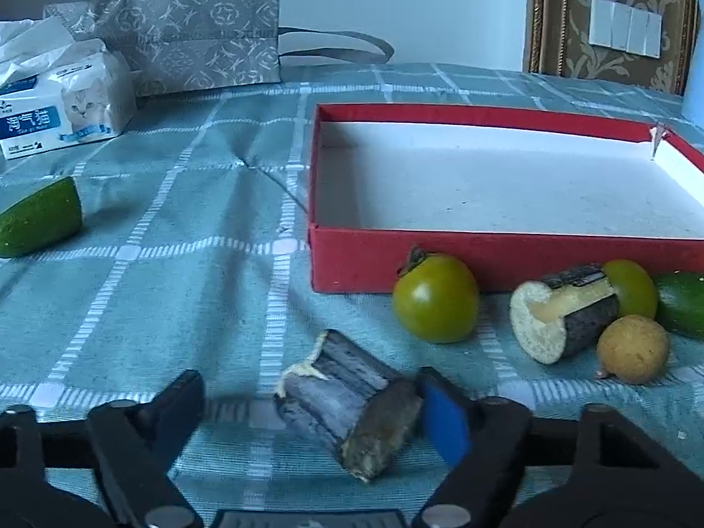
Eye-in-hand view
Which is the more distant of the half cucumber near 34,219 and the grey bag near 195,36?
The grey bag.
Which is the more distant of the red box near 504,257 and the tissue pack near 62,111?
The tissue pack.
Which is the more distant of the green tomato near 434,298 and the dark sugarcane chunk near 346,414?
The green tomato.
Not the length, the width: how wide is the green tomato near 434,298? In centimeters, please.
Approximately 3.5 cm.
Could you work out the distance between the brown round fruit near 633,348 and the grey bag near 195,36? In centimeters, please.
Approximately 52.2 cm.
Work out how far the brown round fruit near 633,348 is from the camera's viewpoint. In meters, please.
Approximately 0.146 m.
